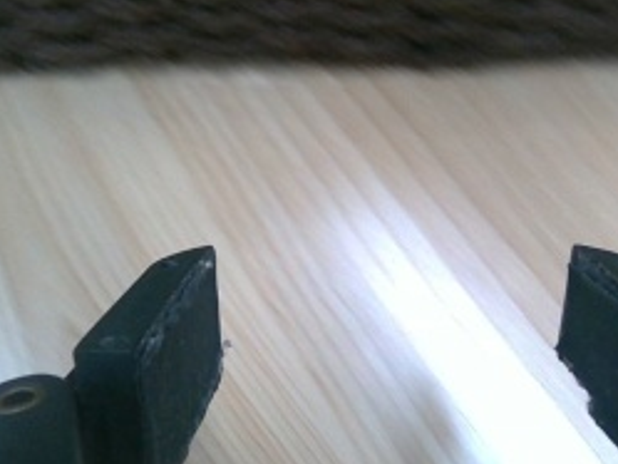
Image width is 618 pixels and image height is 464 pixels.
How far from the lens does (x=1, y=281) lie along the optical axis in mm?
176

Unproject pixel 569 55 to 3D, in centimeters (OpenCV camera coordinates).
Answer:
(10.0, -6.8, 20.2)

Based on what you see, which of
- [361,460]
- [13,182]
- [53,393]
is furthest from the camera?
[13,182]

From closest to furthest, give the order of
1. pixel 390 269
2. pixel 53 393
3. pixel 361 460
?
pixel 53 393 < pixel 361 460 < pixel 390 269

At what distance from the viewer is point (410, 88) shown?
0.199m

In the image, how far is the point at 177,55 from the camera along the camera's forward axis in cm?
20.7

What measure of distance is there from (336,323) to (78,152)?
109mm

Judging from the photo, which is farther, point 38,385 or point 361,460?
point 361,460

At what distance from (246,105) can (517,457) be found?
146 millimetres

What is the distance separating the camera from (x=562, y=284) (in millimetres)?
165

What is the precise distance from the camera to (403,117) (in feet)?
0.636

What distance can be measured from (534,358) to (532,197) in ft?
0.180

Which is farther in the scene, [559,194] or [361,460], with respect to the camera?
[559,194]

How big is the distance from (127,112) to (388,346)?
0.125 meters

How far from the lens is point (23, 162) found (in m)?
0.194

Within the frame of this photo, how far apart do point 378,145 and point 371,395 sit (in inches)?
3.38

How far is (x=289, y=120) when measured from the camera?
19.6 cm

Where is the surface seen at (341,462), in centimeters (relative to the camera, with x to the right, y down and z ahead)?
(0.9, 6.4, 14.8)

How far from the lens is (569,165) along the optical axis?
18.3cm

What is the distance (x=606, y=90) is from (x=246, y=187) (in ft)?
0.450

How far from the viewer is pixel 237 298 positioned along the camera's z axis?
169mm

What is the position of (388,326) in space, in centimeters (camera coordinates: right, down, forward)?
(2.4, 2.9, 16.3)
